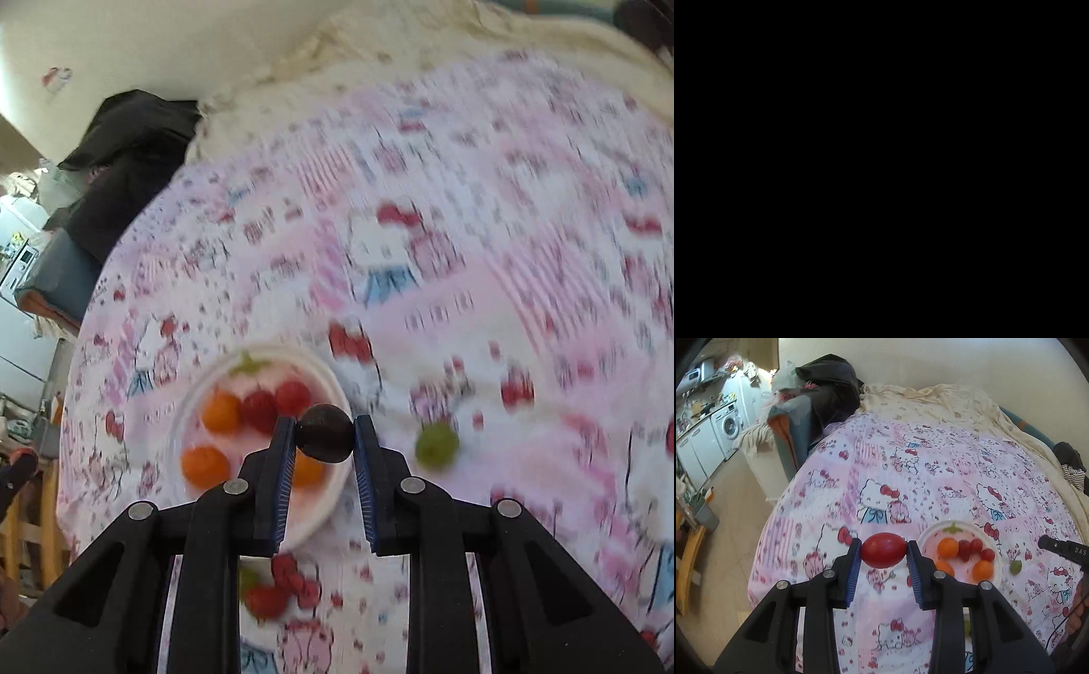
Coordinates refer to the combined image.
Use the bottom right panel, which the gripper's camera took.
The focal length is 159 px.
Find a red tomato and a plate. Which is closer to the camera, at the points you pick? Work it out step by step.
Red tomato: pixel (884, 550), depth ≈ 10.7 cm
Plate: pixel (934, 531), depth ≈ 30.5 cm
Compare the depths: 10.7 < 30.5
Closer: red tomato
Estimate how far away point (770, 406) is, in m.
0.50
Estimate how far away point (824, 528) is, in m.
0.27
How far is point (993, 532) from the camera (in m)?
0.31
